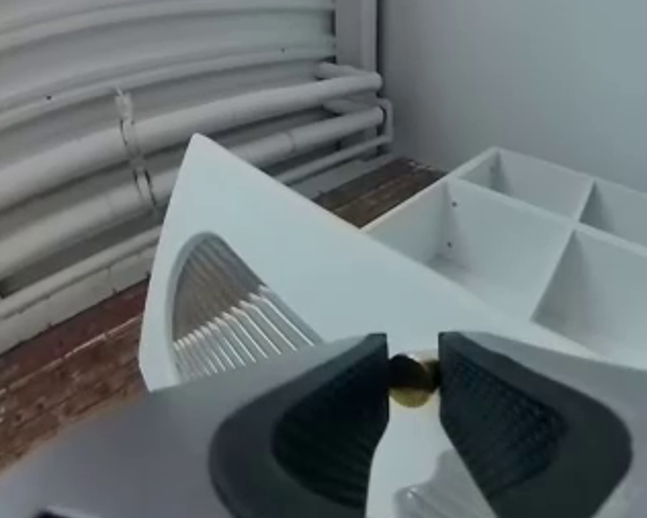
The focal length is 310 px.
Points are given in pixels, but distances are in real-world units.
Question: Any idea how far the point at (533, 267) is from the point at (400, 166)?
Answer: Around 0.970 m.

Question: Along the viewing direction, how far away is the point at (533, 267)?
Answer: Around 0.599 m.

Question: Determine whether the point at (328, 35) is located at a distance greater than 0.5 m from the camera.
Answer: Yes.

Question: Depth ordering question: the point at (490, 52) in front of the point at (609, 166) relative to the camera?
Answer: No.

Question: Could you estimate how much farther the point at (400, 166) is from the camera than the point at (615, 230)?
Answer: Around 0.834 m.

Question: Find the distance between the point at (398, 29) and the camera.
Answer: Around 1.111 m.

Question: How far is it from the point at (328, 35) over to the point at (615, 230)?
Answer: Around 1.496 m.

